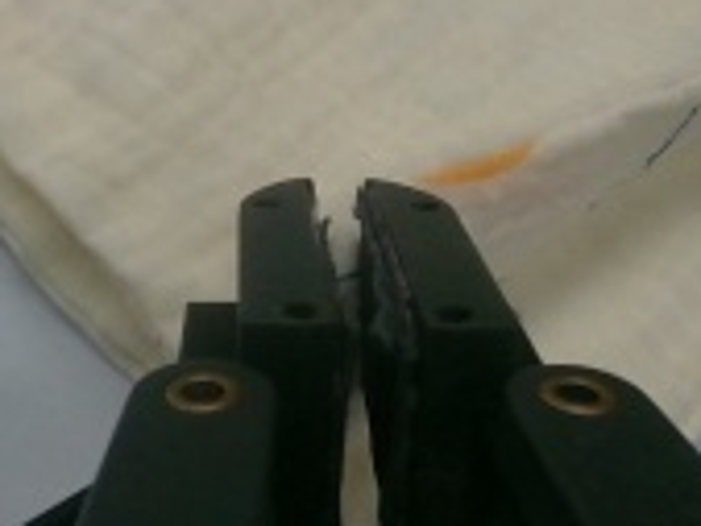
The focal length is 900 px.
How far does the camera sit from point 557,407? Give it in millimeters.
It's about 76 millimeters away.
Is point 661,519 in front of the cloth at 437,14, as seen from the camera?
Yep.
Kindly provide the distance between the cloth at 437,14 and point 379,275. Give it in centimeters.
About 9.3 centimeters apart.
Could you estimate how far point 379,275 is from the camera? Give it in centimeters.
The camera is 9.7 centimeters from point 379,275.
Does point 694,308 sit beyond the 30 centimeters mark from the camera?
Nope.
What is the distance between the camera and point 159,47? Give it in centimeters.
About 15.6 centimeters.
